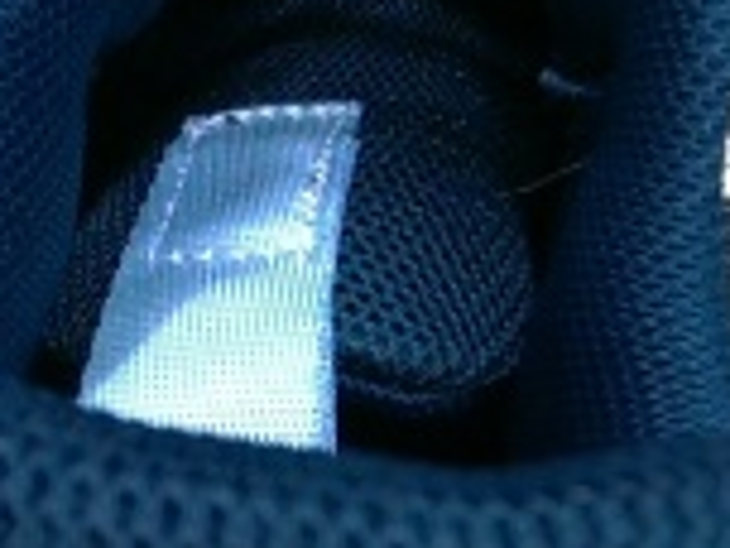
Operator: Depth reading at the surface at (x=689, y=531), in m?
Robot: 0.061
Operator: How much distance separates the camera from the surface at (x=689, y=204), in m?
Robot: 0.083
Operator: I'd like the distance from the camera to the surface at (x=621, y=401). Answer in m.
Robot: 0.079
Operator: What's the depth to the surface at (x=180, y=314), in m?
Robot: 0.084
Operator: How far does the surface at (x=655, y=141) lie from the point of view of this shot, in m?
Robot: 0.085
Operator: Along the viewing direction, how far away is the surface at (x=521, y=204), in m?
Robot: 0.096
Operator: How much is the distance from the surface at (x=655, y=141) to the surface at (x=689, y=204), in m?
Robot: 0.005
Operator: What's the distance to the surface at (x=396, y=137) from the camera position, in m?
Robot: 0.095
